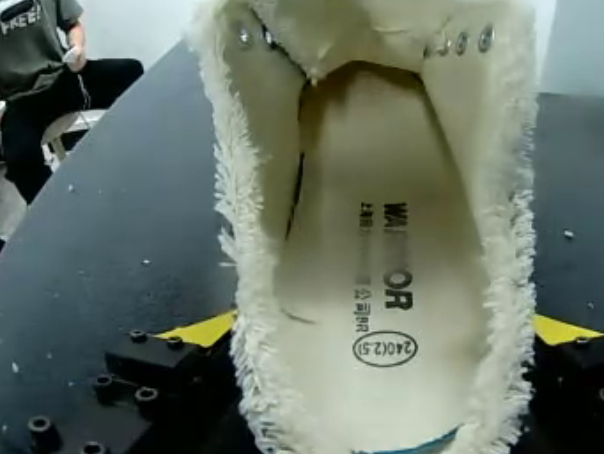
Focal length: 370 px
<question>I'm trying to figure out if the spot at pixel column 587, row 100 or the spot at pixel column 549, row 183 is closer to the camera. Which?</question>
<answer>the spot at pixel column 549, row 183</answer>
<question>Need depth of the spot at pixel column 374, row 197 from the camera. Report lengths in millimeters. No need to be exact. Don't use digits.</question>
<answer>one hundred thirty-nine millimetres</answer>
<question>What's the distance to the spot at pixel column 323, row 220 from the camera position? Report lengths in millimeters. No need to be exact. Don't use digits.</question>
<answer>one hundred thirty-seven millimetres</answer>
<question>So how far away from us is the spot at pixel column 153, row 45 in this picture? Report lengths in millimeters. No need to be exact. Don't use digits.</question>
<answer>one thousand four hundred sixty-nine millimetres</answer>
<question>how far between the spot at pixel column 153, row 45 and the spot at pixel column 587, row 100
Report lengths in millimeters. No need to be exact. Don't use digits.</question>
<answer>one thousand seven hundred four millimetres</answer>
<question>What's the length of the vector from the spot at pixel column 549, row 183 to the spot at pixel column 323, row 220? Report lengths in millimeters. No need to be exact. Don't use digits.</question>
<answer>one hundred thirty-three millimetres</answer>
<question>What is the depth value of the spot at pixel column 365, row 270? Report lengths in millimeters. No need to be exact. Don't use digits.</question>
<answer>one hundred nineteen millimetres</answer>
